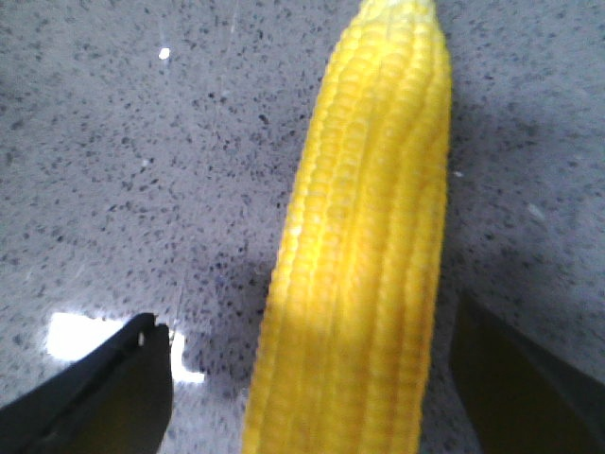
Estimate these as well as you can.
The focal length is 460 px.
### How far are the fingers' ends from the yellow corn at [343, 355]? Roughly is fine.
That's about 1cm.

